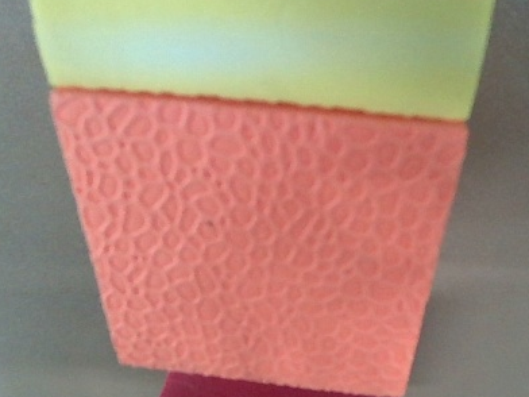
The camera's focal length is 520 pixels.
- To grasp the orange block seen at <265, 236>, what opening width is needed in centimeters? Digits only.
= 6.4
